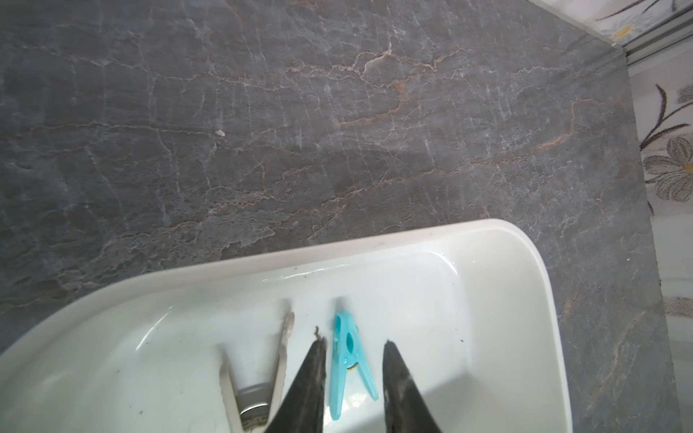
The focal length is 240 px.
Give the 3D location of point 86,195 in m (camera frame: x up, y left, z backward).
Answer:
(0.009, 0.128, -0.117)

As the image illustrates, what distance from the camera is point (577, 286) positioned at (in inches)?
10.89

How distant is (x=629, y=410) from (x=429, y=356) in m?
0.330

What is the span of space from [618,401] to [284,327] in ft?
1.361

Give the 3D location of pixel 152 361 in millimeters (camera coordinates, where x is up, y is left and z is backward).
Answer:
(-66, 97, -117)

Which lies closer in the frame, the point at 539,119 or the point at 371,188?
the point at 371,188

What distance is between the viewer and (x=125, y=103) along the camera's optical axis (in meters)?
0.126

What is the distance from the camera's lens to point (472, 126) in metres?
0.230

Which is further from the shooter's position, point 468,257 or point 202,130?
point 468,257

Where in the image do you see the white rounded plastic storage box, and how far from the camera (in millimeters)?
(539, 270), 146 millimeters

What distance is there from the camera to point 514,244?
5.68 inches

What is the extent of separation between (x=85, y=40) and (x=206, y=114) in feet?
0.197

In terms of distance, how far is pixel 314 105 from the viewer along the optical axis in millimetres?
168

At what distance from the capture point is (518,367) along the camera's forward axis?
165 millimetres

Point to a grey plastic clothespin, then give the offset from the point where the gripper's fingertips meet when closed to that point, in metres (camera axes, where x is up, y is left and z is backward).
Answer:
[280,352], offset (-0.023, 0.041, -0.042)

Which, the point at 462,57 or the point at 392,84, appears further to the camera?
the point at 462,57

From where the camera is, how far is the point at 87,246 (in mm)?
115

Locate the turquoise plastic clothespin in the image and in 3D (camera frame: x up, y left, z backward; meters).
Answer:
[338,368], at (-0.086, 0.008, -0.144)

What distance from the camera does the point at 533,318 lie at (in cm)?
15.4

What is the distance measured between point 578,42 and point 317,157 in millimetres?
421
